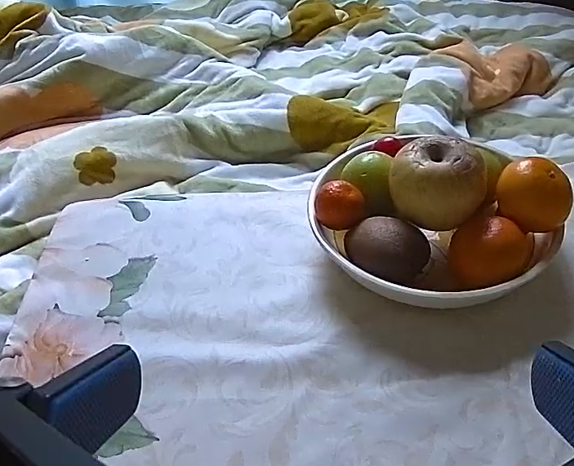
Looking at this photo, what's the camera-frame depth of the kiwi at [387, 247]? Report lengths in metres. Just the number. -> 0.405
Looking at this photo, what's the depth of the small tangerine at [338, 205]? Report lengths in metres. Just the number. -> 0.434
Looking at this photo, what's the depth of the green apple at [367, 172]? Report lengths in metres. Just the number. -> 0.455
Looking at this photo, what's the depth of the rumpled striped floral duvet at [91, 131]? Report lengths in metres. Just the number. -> 0.886
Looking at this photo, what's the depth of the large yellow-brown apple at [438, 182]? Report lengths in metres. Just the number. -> 0.397
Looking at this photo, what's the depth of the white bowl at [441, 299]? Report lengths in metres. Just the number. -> 0.376
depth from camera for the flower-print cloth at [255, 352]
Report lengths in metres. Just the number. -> 0.397
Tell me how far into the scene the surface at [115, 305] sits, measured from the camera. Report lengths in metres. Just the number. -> 0.436
